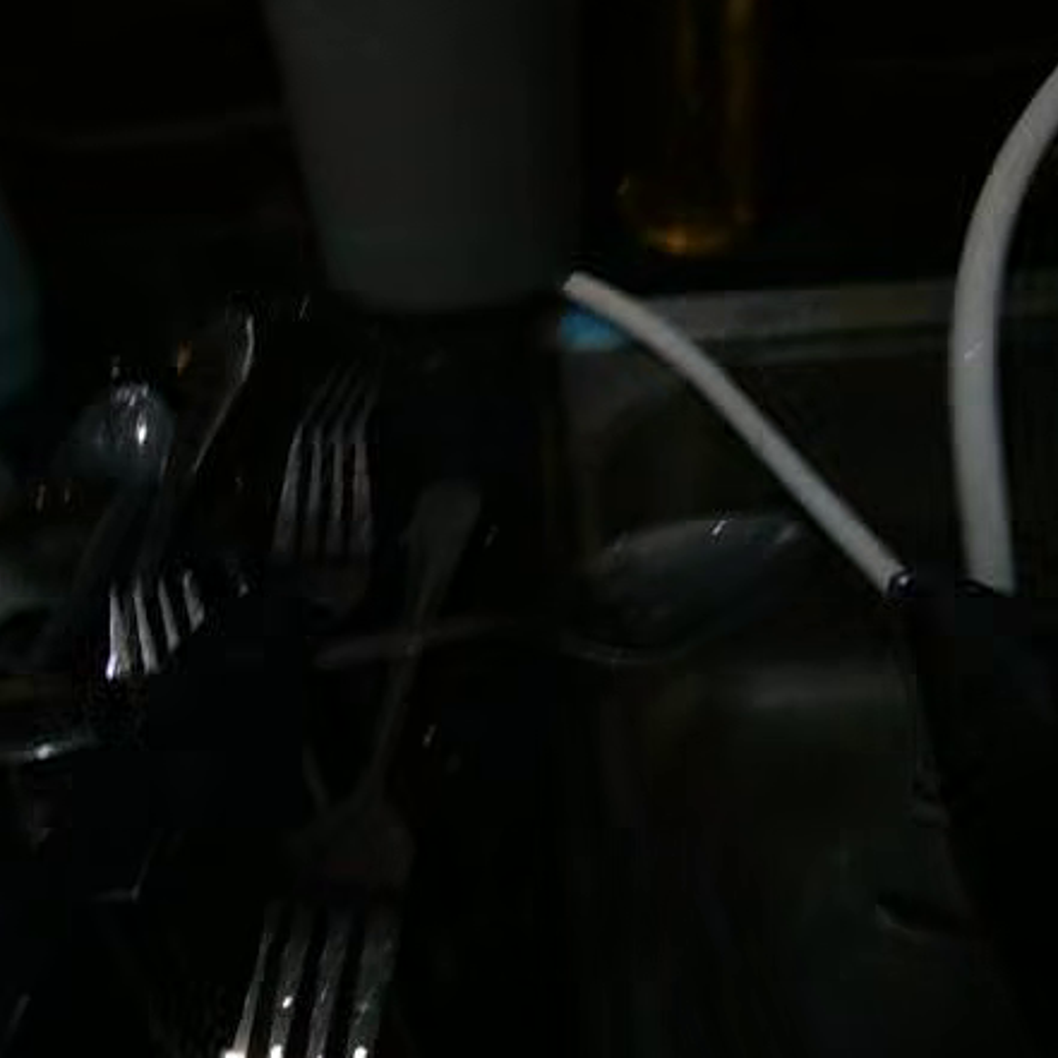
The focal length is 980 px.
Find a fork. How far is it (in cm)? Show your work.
Position in the image: (322, 531)
Endpoints: (282, 482), (370, 493)
Size in the image = sqrt((370 - 282)^2 + (493 - 482)^2) = 89 px
Actual size ≈ 2.4 cm
Depth = focal length * actual size / size in the image = 980 * 2.4 / 89 = 26.4 cm
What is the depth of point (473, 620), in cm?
23.2
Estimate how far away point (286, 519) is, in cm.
24.8
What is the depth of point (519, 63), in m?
0.34
